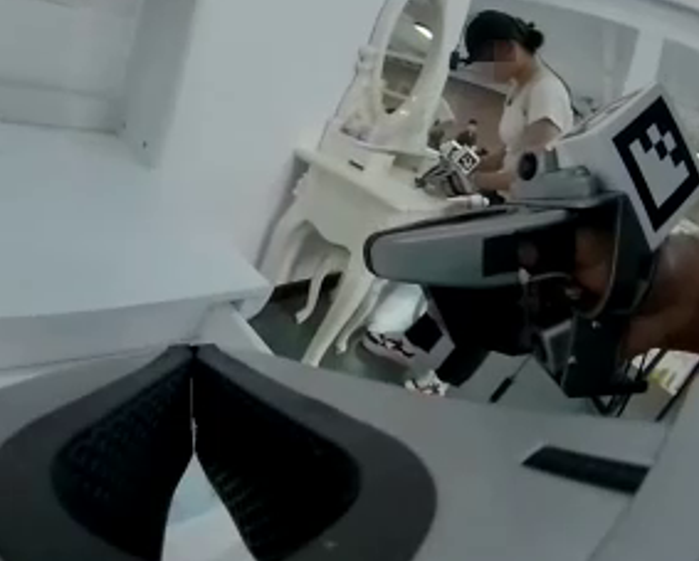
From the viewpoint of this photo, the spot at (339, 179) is 1271 mm away.
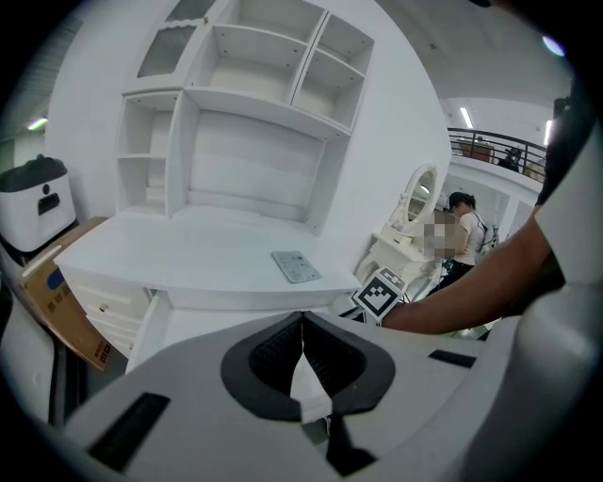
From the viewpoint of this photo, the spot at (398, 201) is 1152 mm away.
